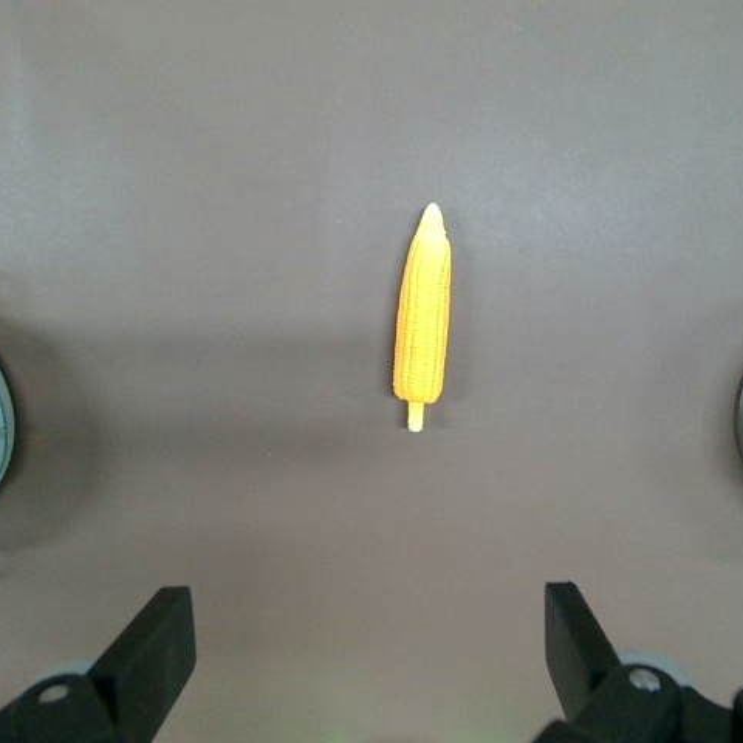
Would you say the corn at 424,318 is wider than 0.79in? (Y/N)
Y
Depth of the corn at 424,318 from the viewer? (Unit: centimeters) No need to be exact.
53cm
